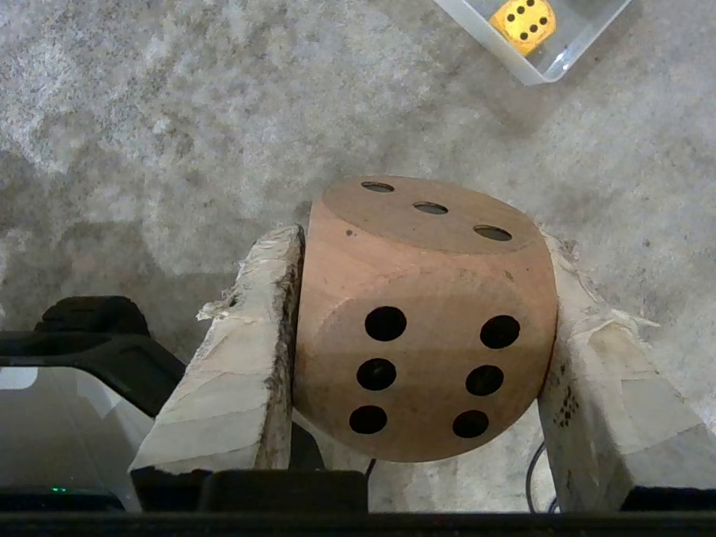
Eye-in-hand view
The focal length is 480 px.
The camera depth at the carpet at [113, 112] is 55 cm.
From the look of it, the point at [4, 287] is 60 cm from the camera.
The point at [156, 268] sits 58 cm from the camera.
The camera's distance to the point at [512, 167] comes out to 53 cm.
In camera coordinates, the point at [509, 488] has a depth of 58 cm.
